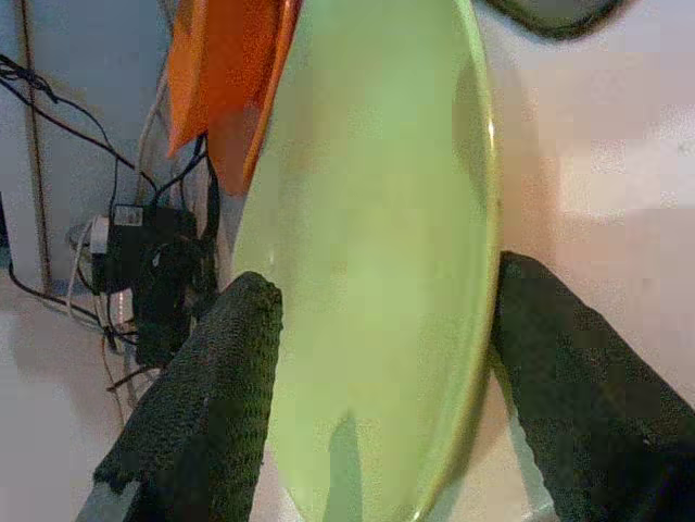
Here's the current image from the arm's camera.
> is point (536,39) behind point (167,383) depth-wise
(A) No
(B) Yes
(B)
> Work out how far point (497,40) is from the camera's viewpoint.
(A) 23.9 in
(B) 13.7 in
(C) 4.5 in
(D) 7.9 in
(C)
> What's the depth of point (482,481) in this frame?
(A) 3.9 in
(B) 12.7 in
(C) 22.8 in
(D) 7.1 in
(A)
> How far is it from point (167,383) over to point (633,336)?
(A) 12.5 in
(B) 3.3 in
(C) 6.4 in
(B)
> how far between point (95,208) and point (482,481)
(A) 38.0 in
(B) 26.2 in
(B)
> Estimate how far point (497,40) lies from point (536,39) in the physical scene.
(A) 0.5 in
(B) 0.9 in
(A)
